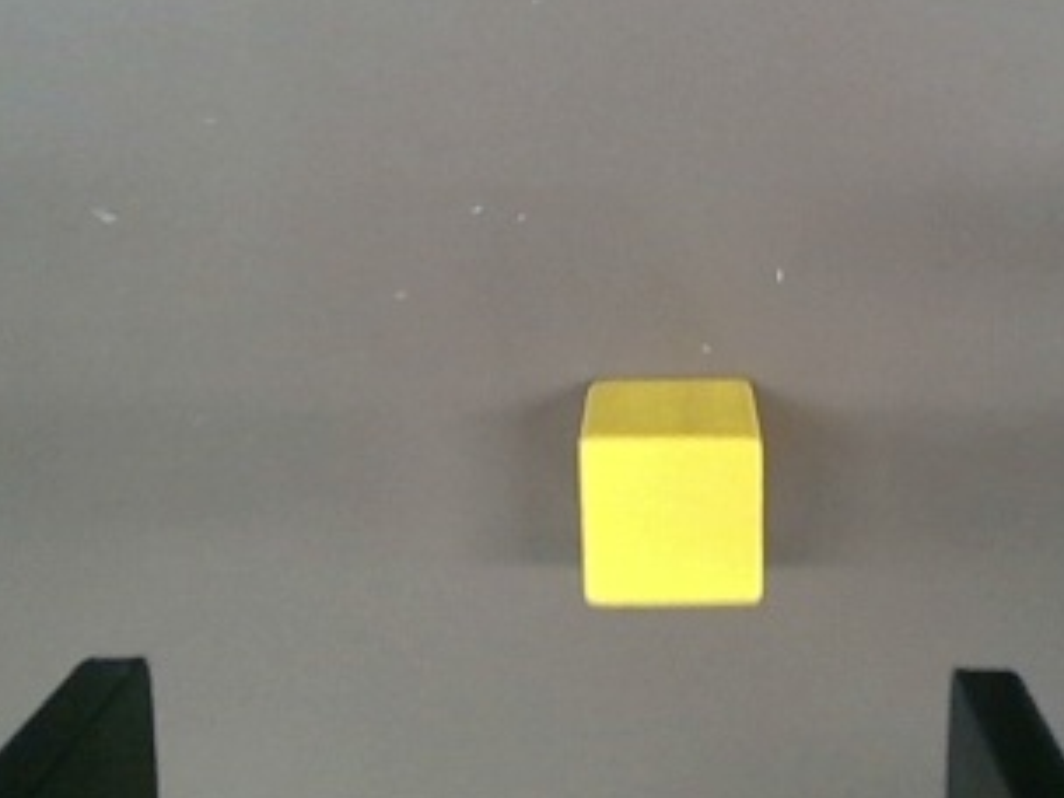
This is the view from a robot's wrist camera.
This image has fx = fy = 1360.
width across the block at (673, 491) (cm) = 5
